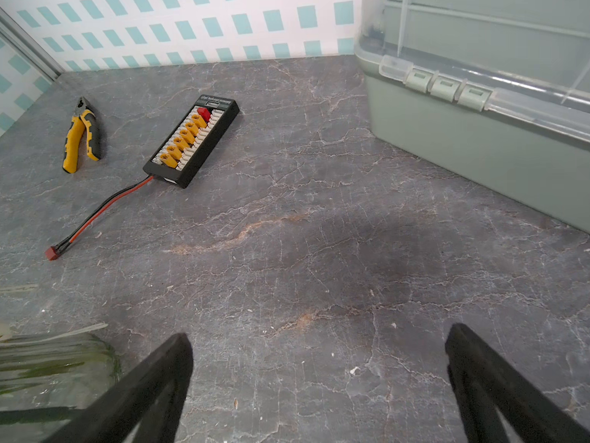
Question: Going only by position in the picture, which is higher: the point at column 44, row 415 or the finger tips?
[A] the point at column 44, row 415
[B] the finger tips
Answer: [B] the finger tips

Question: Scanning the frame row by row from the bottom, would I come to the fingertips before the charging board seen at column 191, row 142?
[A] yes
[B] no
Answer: [A] yes

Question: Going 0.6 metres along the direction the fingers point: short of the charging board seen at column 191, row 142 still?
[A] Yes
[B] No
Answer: [B] No

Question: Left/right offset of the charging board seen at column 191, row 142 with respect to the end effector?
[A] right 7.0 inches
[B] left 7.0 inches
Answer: [B] left 7.0 inches

